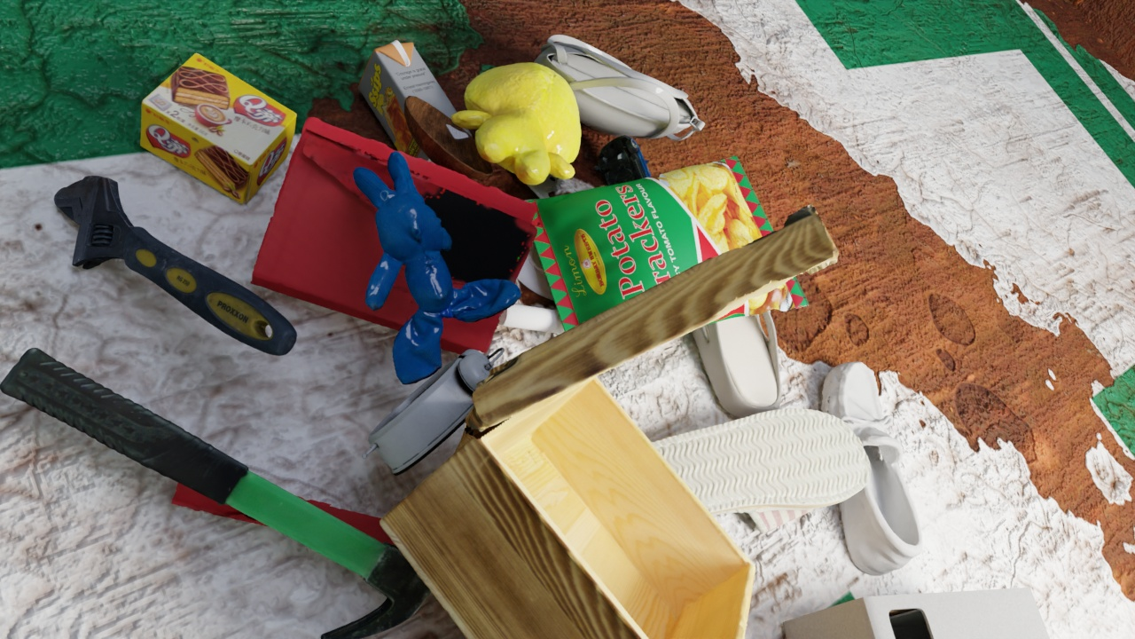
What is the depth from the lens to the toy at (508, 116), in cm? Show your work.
Edge pixels: (452, 121), (580, 121)
Real size across the view ≈ 13.0 cm
Size in the image = 580 − 452 = 128 px
Focal length ≈ 810 px
Distance = focal length × real size ÷ size in the image = 810 × 13.0 ÷ 128 = 82.3 cm
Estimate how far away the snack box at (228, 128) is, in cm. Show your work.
Edge pixels: (150, 92), (277, 169)
Real size across the view ≈ 13.4 cm
Size in the image = √((277 − 150)² + (169 − 92)²) = 149 px
Distance = focal length × real size ÷ size in the image = 810 × 13.4 ÷ 149 = 72.8 cm
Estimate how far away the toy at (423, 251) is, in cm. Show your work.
Edge pixels: (354, 169), (482, 319)
Real size across the view ≈ 15.2 cm
Size in the image = √((482 − 354)² + (319 − 169)²) = 197 px
Distance = focal length × real size ÷ size in the image = 810 × 15.2 ÷ 197 = 62.5 cm
